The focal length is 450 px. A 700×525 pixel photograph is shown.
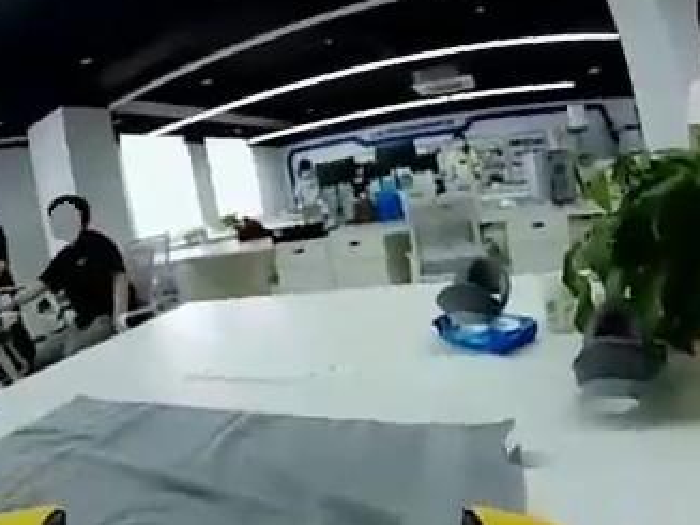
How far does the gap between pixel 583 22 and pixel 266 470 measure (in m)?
5.58

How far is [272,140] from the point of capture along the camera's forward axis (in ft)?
20.27

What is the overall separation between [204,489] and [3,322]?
2356 millimetres

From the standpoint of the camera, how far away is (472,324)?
698 millimetres

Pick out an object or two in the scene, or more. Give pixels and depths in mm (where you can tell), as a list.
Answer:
- potted plant (671, 253)
- person (80, 268): 2206 mm

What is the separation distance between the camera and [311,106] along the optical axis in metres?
6.17

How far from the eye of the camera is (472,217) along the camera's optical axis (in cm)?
279.2

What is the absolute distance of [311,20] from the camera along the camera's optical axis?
3836mm

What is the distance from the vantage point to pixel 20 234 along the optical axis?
13.564 ft

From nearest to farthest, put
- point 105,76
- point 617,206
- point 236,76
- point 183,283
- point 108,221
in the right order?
1. point 617,206
2. point 183,283
3. point 105,76
4. point 108,221
5. point 236,76

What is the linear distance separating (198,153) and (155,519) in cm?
592.9

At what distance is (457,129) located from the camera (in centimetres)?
638.3

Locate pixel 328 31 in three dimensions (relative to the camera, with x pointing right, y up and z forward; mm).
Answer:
(-108, 2363, 4215)

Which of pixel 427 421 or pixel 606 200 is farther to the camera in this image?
pixel 606 200

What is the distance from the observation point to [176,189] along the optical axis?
5660 mm

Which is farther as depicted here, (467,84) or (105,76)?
(467,84)

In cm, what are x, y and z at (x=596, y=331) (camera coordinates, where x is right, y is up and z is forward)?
(33.8, -8.0, 54.3)

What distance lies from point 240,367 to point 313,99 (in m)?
5.84
